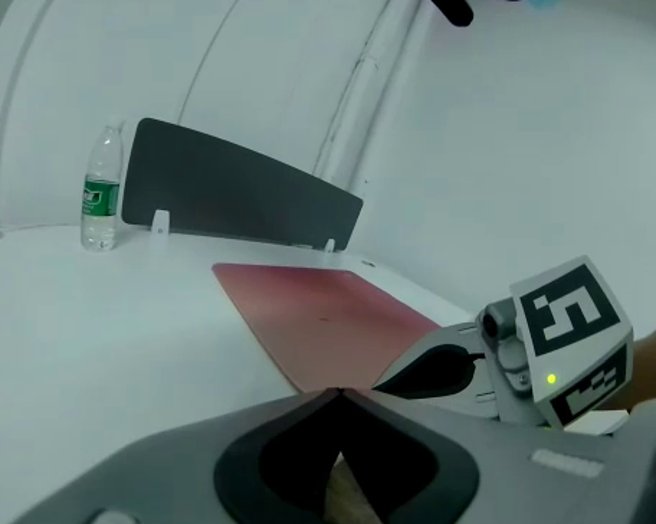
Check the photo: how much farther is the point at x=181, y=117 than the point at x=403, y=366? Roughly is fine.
about 299mm

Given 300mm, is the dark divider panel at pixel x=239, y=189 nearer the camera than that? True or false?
false

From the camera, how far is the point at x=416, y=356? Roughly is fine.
about 171mm

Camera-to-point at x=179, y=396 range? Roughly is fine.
about 138mm

